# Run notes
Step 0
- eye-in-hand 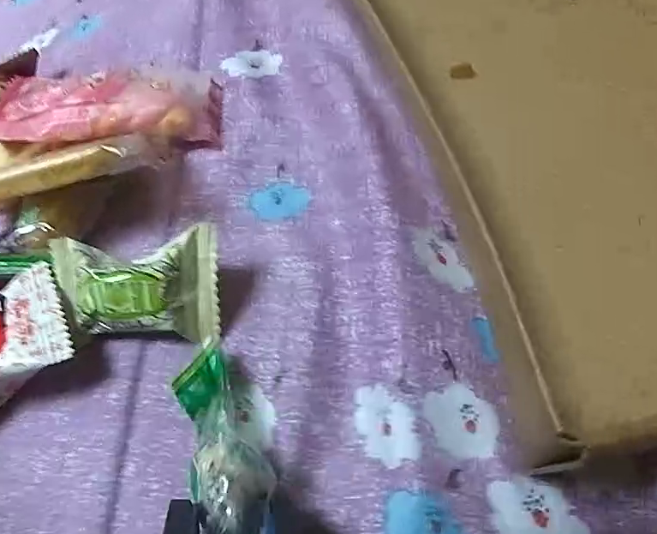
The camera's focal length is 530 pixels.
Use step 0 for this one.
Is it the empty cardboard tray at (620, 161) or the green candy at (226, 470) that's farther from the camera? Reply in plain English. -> My answer is the empty cardboard tray.
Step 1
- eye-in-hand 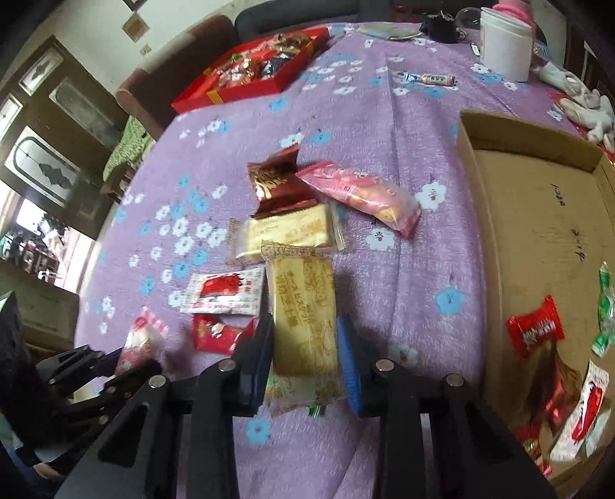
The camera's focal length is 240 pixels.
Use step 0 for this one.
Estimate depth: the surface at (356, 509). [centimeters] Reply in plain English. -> Its depth is about 11.7 cm.
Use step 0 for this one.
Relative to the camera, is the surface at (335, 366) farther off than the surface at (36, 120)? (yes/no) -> No.
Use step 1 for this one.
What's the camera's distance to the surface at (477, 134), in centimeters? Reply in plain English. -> 13.8 cm from the camera.
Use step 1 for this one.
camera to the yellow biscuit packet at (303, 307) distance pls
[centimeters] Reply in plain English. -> That's 12.2 cm.
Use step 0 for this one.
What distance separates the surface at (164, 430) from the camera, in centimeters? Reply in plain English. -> Somewhere near 13.4 cm.
